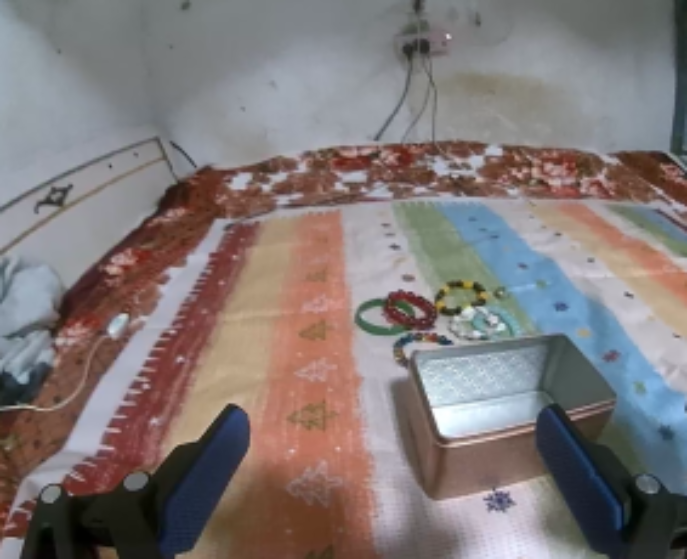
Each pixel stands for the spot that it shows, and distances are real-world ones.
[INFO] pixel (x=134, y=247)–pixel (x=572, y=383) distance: 86.0 cm
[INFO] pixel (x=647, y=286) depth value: 42.2 cm
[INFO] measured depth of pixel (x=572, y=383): 24.0 cm
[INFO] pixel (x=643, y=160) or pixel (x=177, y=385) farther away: pixel (x=643, y=160)
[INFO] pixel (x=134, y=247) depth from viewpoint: 73.0 cm
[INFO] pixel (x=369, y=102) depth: 111.6 cm
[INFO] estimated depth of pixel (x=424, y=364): 27.1 cm
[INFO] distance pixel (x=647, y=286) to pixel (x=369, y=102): 101.8 cm
